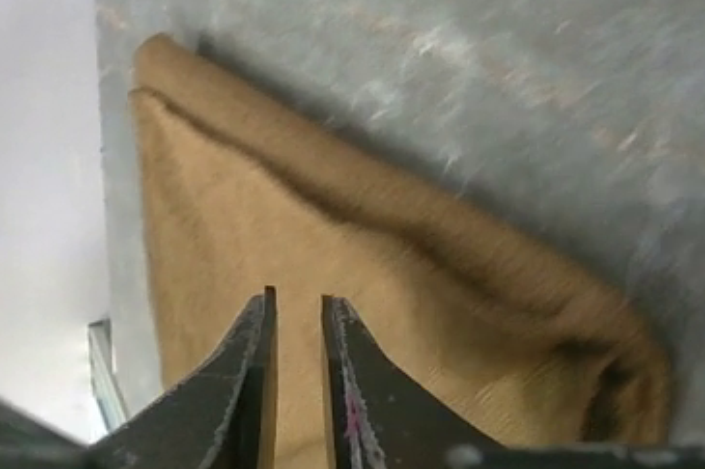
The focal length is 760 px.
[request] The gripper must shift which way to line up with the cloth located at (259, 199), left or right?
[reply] That's left.
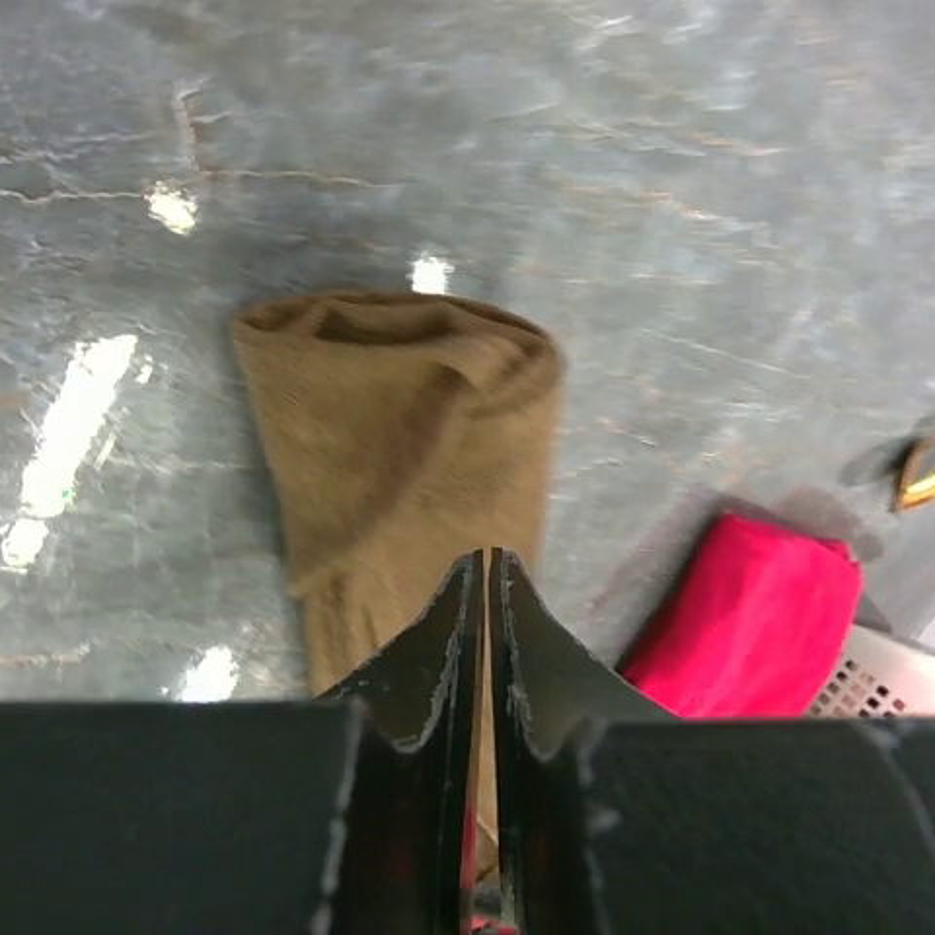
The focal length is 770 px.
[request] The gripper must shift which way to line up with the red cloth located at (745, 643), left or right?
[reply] That's right.
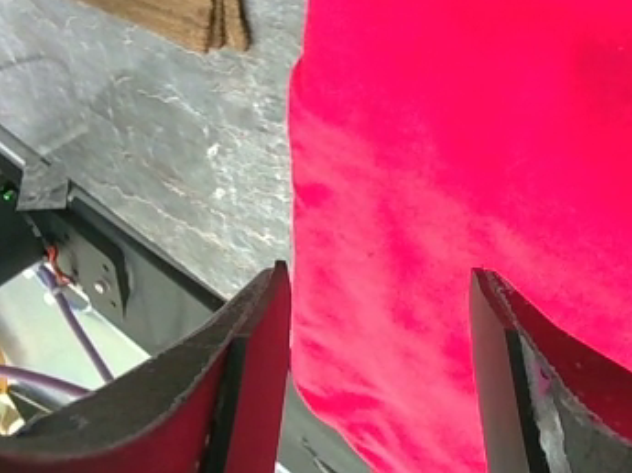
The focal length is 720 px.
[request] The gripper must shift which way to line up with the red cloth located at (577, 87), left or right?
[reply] That's right.
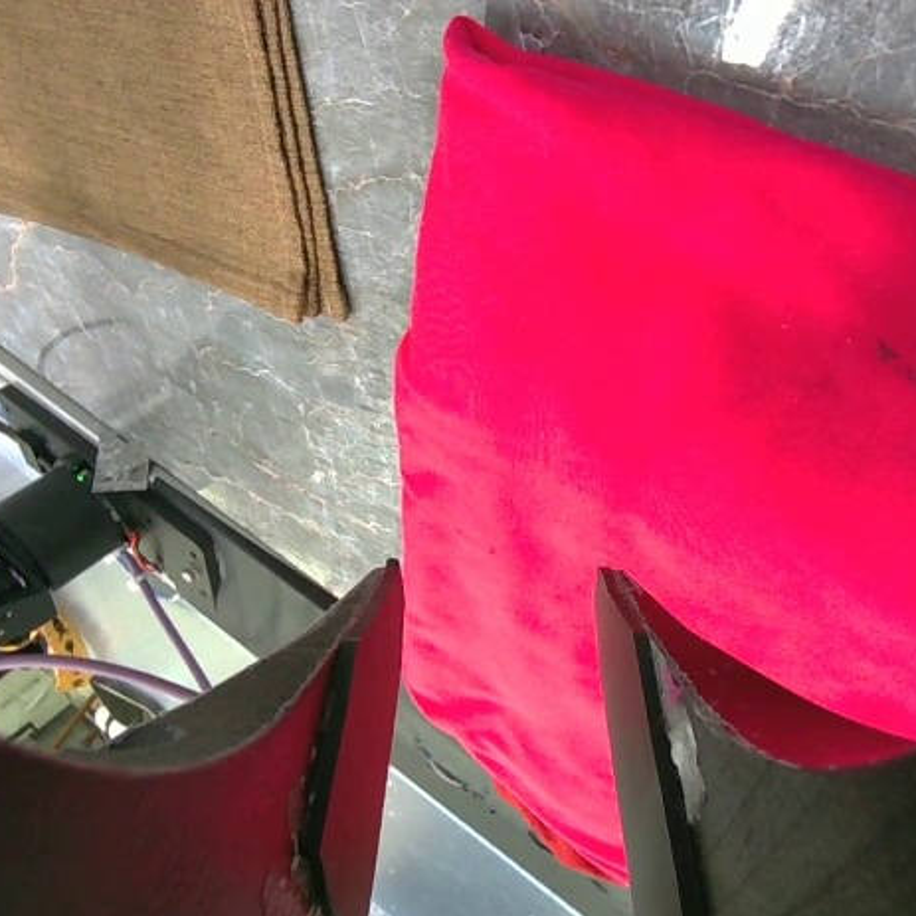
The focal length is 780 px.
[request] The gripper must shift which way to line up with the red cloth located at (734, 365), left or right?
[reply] That's right.
